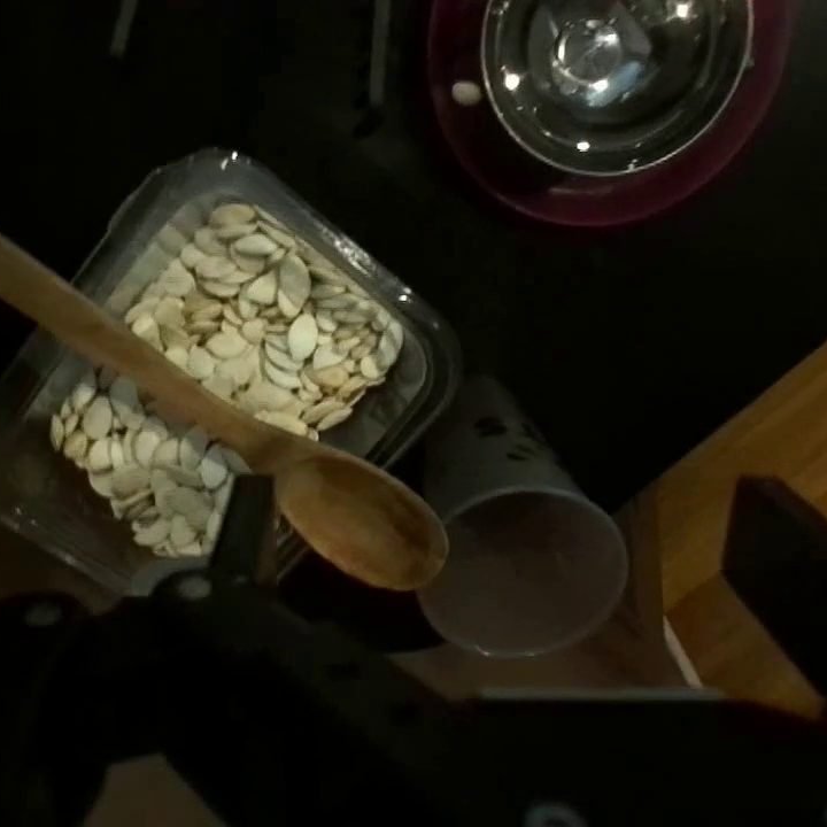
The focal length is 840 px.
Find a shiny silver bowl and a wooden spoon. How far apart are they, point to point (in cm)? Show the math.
Shiny silver bowl: pixel (615, 72), depth ≈ 41.2 cm
Wooden spoon: pixel (364, 520), depth ≈ 34.2 cm
Difference across the image ≈ 24.5 cm
Depth difference = 41.2 - 34.2 = 7.0 cm
Straight-line distance = √(difference across the image² + depth difference²) = √(24.5² + 7.0²) = 25.5 cm
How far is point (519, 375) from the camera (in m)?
0.531
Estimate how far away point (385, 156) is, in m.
0.477
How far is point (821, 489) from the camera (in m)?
1.316
